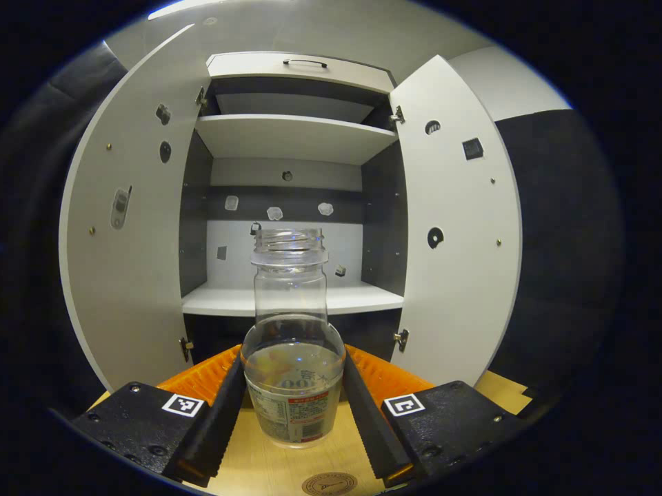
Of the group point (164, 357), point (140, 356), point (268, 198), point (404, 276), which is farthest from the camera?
point (268, 198)

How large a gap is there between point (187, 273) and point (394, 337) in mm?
502

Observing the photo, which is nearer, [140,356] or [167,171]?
[140,356]

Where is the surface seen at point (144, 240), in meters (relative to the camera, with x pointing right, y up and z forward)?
(-0.230, 0.013, 0.203)

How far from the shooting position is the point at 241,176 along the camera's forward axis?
1.948 feet

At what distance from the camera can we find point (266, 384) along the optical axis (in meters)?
0.097

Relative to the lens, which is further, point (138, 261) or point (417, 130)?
point (417, 130)

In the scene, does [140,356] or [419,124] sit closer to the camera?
[140,356]

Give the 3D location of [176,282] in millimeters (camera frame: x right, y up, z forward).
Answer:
(-263, -67, 306)

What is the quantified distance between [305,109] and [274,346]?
71.5 centimetres

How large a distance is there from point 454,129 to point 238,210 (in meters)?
0.590

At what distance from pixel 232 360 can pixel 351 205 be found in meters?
0.642

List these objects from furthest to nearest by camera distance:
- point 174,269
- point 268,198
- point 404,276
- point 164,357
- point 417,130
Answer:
point 268,198 → point 404,276 → point 417,130 → point 174,269 → point 164,357

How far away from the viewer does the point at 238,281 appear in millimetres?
598

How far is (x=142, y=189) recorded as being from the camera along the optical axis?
185mm

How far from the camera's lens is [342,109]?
560 mm

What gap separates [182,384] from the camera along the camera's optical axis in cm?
7.2

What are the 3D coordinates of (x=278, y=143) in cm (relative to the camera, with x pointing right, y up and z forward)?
(-12.8, 31.9, 51.8)

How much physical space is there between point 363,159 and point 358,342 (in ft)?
2.142

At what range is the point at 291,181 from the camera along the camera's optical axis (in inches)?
25.17

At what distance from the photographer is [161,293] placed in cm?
24.7

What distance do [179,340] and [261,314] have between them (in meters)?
0.324

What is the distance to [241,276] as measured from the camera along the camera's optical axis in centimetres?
60.1
